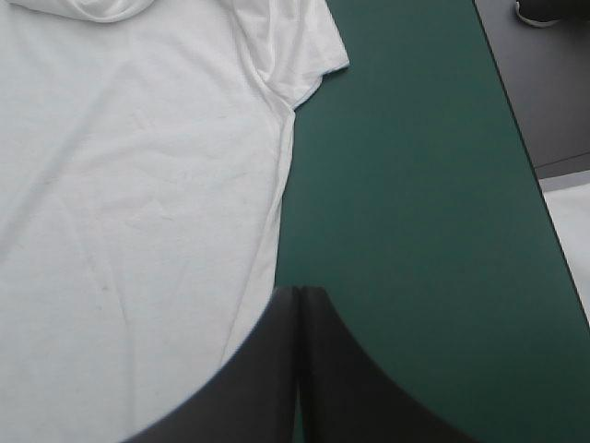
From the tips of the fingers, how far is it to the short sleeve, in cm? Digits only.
31.2
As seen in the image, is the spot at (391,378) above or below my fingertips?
below
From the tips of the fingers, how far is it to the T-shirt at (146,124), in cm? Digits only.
29.9
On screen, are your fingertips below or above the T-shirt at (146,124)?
below
